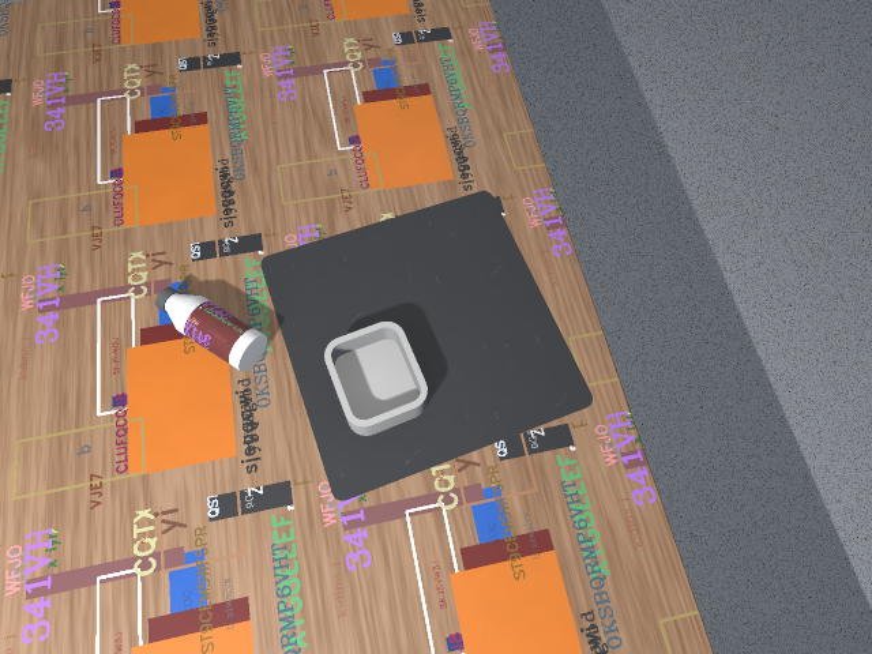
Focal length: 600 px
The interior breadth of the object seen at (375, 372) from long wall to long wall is 84 mm.
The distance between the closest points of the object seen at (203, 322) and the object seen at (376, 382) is 79 mm.
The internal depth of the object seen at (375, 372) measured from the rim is 38 mm.
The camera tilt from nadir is 23 deg.
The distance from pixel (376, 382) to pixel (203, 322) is 218 mm.
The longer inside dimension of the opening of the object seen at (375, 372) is 99 mm.
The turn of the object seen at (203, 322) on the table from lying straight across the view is 32 deg.
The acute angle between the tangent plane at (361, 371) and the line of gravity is 90 deg.
